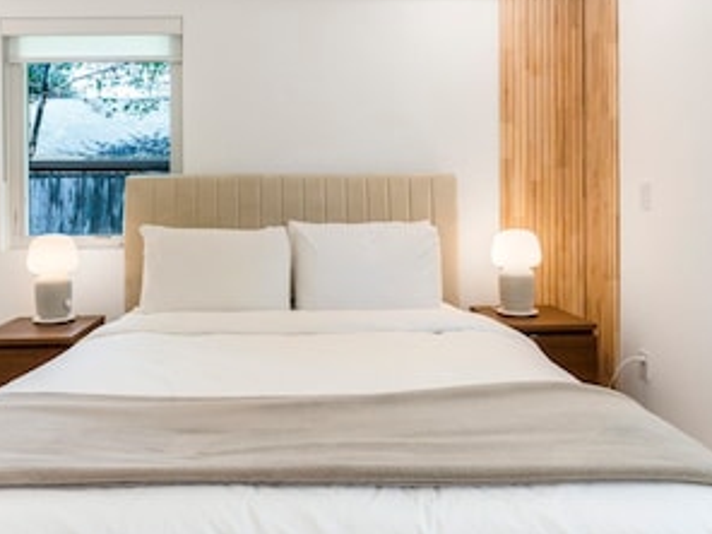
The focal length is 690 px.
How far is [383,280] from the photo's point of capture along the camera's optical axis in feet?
9.91

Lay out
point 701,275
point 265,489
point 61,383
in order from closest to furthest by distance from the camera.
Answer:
point 265,489, point 61,383, point 701,275

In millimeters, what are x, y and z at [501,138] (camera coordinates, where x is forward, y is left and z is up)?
(3549, -721, 659)

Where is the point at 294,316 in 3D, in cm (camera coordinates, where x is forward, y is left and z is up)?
(276, 25, -19)

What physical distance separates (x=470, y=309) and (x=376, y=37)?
1.45m

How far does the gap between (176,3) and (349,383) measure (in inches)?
92.5

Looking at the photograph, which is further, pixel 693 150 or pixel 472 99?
pixel 472 99

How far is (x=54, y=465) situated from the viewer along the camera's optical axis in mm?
1265

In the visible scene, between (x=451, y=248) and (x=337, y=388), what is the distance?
5.64ft

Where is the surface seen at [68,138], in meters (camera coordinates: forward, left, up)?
(3.53, 1.53, 0.69)

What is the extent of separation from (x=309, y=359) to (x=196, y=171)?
5.28 ft

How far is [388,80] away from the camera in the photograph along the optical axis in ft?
11.4

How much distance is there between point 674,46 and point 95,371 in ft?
8.29

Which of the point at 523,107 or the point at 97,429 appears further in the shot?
the point at 523,107

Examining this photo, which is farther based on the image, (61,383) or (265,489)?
(61,383)

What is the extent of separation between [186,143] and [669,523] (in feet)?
9.13

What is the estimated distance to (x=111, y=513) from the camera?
3.90ft

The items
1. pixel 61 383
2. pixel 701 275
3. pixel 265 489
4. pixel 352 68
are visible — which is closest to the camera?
pixel 265 489

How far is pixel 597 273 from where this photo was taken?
3489mm

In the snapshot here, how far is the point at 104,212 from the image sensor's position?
3.54 meters

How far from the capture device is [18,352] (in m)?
2.87

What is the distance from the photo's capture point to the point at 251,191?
11.0ft

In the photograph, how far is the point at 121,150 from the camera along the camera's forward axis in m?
3.54
